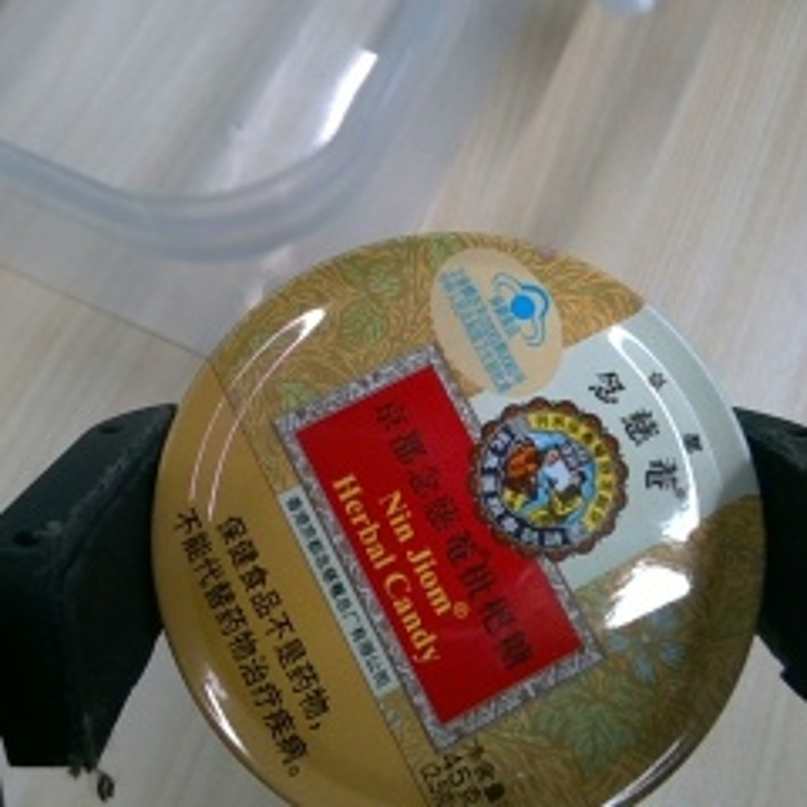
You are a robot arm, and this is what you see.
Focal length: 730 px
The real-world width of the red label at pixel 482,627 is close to 1.3 centimetres.
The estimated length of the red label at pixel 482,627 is 3.3 centimetres.
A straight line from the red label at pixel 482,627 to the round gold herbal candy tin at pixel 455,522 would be 1.1 centimetres long.
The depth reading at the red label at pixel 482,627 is 7.4 centimetres.
